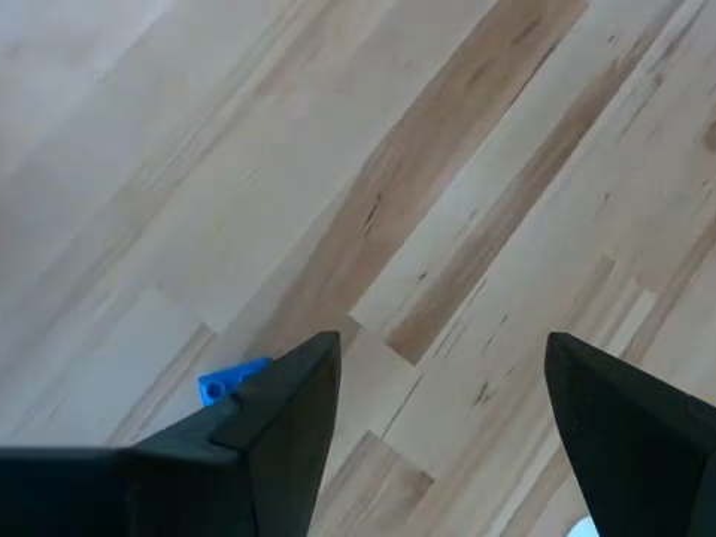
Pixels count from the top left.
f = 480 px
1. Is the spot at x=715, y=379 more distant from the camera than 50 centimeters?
no
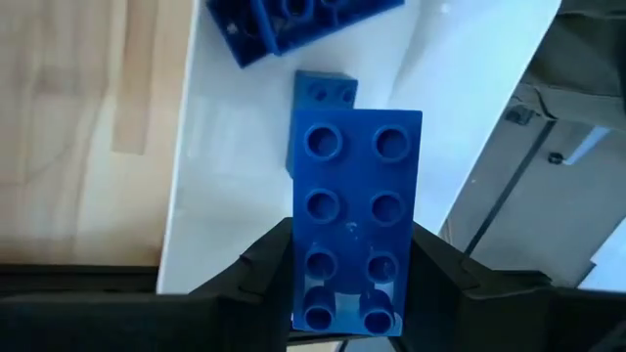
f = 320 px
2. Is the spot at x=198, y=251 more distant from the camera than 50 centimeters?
no
